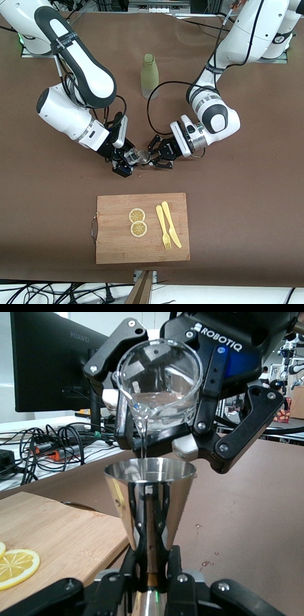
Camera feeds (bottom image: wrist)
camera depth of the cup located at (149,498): 10.5 centimetres.
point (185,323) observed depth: 20.4 centimetres.
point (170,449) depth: 18.2 centimetres.
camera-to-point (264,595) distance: 27.0 centimetres.
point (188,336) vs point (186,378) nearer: Point (186,378).
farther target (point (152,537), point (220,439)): Point (220,439).
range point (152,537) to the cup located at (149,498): 2.2 centimetres.
